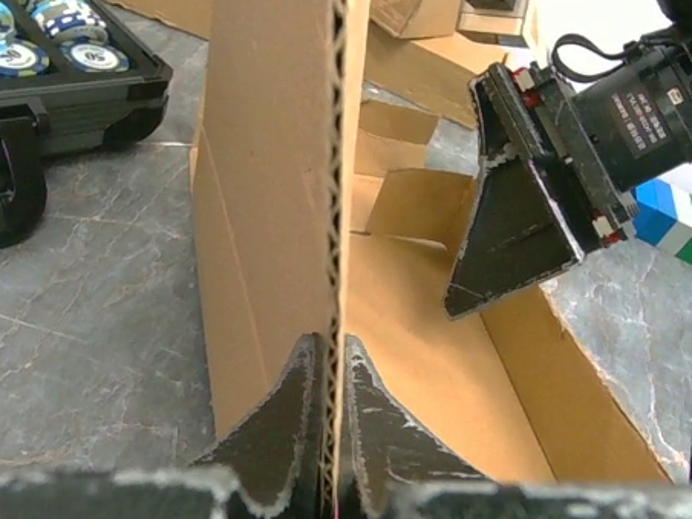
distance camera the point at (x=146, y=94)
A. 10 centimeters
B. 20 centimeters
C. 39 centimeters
C
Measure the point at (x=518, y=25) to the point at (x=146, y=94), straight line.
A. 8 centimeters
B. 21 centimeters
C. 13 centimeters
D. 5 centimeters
B
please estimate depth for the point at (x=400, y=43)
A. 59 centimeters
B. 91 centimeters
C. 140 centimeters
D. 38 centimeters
A
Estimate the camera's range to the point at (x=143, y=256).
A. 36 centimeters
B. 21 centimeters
A
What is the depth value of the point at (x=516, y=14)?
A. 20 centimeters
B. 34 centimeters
B
